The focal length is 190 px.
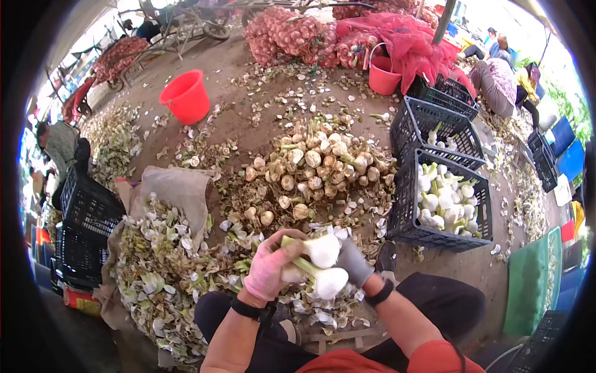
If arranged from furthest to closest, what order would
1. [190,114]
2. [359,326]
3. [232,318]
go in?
[190,114] → [359,326] → [232,318]

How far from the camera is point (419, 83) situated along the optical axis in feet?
3.051

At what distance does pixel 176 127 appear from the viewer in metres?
1.000

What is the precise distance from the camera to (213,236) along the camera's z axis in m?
0.711

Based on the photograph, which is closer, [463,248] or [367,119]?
[463,248]

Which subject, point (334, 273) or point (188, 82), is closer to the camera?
point (334, 273)

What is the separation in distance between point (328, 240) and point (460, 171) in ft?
2.342

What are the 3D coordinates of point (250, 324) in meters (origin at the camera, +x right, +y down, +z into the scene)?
(-0.096, 0.229, 0.237)

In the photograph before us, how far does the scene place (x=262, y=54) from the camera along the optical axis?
1.115 metres

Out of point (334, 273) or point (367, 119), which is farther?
point (367, 119)

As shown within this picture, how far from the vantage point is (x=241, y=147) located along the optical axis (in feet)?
2.975

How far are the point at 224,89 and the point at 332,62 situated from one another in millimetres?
798

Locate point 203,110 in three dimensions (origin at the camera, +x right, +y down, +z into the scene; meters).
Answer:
(-0.618, -0.431, 0.937)

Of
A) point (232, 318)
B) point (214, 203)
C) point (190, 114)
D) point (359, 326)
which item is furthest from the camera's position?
point (190, 114)

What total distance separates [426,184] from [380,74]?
0.783 m

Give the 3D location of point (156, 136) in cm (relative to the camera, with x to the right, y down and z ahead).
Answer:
(-105.9, -32.5, 97.7)

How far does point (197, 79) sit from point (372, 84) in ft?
3.515

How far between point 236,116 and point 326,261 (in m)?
1.012

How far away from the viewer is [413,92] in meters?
1.026

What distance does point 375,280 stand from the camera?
1.014 feet

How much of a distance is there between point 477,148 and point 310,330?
113.5cm

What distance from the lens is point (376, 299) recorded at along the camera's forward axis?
294 millimetres

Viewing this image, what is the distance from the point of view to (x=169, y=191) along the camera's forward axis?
0.748 m
